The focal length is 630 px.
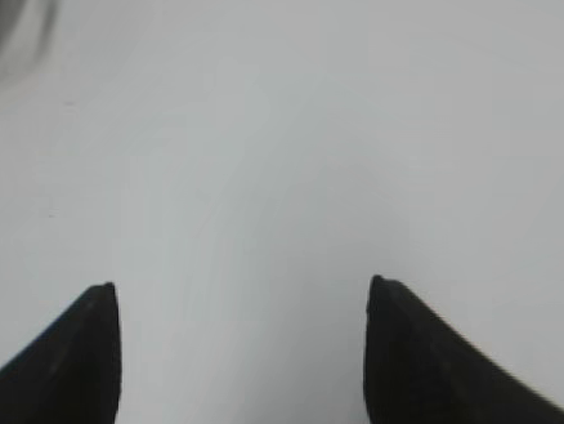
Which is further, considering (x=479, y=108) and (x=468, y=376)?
(x=479, y=108)

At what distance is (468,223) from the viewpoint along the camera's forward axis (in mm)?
382

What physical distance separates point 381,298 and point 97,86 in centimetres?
37.3

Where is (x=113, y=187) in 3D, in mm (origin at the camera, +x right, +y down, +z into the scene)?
(-106, -15, 394)

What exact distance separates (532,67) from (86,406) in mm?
428

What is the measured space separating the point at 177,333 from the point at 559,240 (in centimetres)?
22.5

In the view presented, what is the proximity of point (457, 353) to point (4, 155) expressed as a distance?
15.02 inches

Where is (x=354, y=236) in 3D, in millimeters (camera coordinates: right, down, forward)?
(43, 14, 377)

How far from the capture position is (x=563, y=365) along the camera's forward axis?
338 mm

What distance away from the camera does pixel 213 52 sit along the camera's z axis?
458 millimetres

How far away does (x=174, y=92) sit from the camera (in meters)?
0.44

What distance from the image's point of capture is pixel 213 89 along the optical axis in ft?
1.44

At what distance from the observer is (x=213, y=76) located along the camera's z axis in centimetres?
44.5

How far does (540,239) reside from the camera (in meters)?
0.38

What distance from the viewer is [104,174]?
0.40m

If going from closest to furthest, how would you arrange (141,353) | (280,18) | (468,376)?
(468,376)
(141,353)
(280,18)

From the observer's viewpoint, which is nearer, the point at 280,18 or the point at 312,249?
the point at 312,249

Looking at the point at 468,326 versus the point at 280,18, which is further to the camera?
the point at 280,18

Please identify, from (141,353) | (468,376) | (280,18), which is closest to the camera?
(468,376)

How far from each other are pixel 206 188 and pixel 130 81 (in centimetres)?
11.0

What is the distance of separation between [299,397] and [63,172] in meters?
0.21

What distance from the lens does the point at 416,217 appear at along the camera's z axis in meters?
0.38

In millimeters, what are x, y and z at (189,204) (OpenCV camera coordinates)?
(-57, -5, 388)
